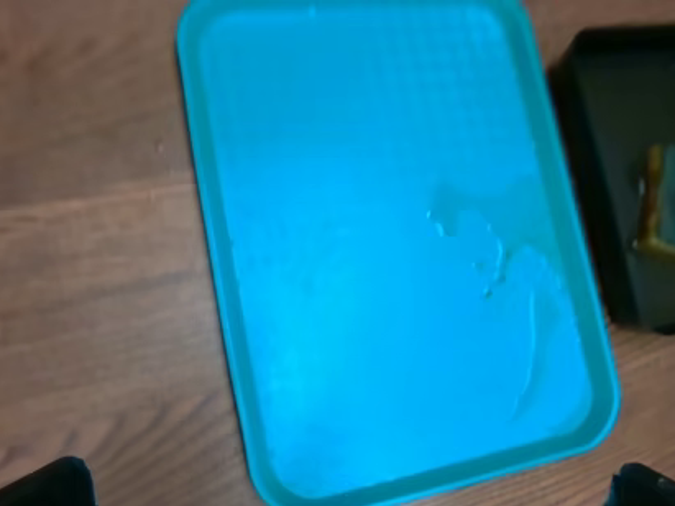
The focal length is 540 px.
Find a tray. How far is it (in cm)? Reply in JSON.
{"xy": [365, 247], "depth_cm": 42.1}
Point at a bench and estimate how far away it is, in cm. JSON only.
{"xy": [38, 133], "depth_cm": 38.1}
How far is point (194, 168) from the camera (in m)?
0.402
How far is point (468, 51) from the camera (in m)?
0.467
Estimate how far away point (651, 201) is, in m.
0.468
